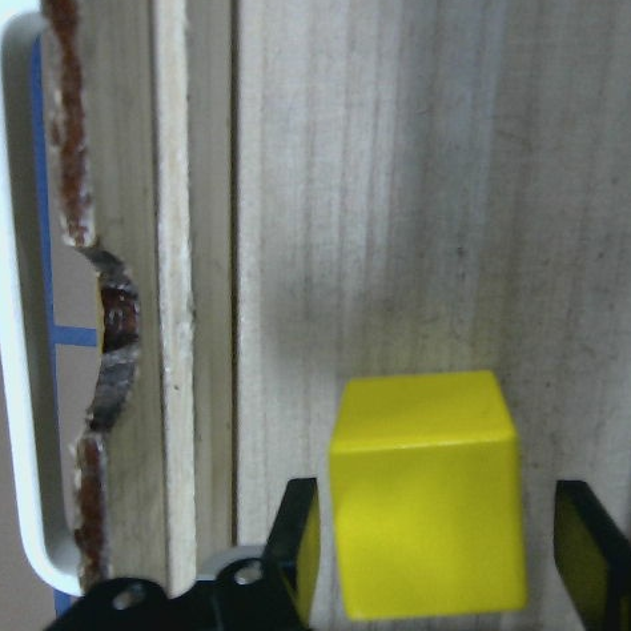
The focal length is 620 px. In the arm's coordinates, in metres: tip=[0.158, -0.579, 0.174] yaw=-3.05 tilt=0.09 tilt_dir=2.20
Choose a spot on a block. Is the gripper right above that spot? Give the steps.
Block: pixel (423, 463)
Where the gripper would land: (428, 461)
Offset right in the picture ≈ -0.001 m
Offset up in the picture ≈ 0.000 m
Picture right, in the arm's axes = (cos(yaw), sin(yaw)) = (cos(-3.05), sin(-3.05)) = (-0.996, -0.091)
Picture up, in the arm's axes = (-sin(yaw), cos(yaw)) = (0.091, -0.996)
Move = offset right × picture right + offset up × picture up = -0.001 × (-0.996, -0.091) + 0.000 × (0.091, -0.996) = (0.001, 0.000) m
Goal = tip + move = (0.158, -0.579) + (0.001, 0.000) = (0.159, -0.579) m
Distance to move = √(0.001² + 0.000²) = 0.001 m
Lined up (within 0.02 m)? 0.001 < 0.02, so yes
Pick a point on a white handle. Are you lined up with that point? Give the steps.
White handle: pixel (9, 21)
Where the gripper would land: (428, 461)
Offset right in the picture ≈ -0.096 m
Offset up in the picture ≈ 0.108 m
Picture right, in the arm's axes = (cos(yaw), sin(yaw)) = (cos(-3.05), sin(-3.05)) = (-0.996, -0.091)
Picture up, in the arm's axes = (-sin(yaw), cos(yaw)) = (0.091, -0.996)
Move = offset right × picture right + offset up × picture up = -0.096 × (-0.996, -0.091) + 0.108 × (0.091, -0.996) = (0.105, -0.099) m
Goal = tip + move = (0.158, -0.579) + (0.105, -0.099) = (0.263, -0.678) m
Distance to move = √(0.105² + (-0.099)²) = 0.144 m
Lined up (within 0.02 m)? 0.144 ≥ 0.02, so no
